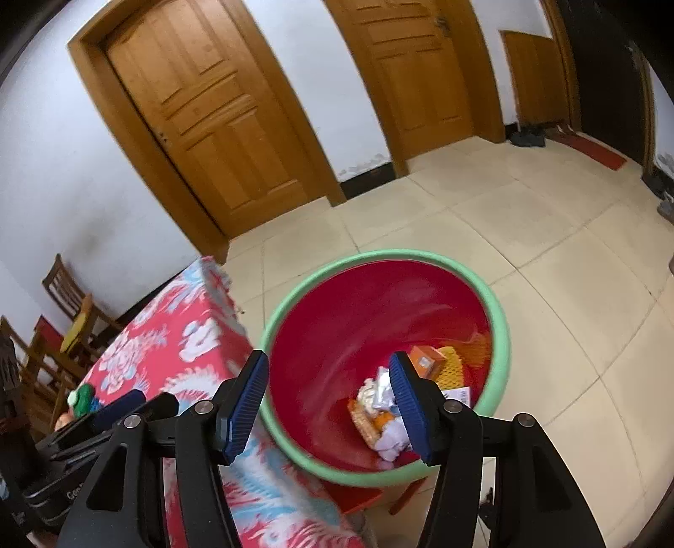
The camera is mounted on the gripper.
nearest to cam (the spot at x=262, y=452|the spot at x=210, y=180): The spot at x=262, y=452.
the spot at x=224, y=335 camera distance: 30.4 centimeters.
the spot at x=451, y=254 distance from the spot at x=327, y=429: 85.6 centimeters.
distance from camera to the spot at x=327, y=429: 31.4 centimeters.
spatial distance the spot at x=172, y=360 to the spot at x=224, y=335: 8.4 centimeters.
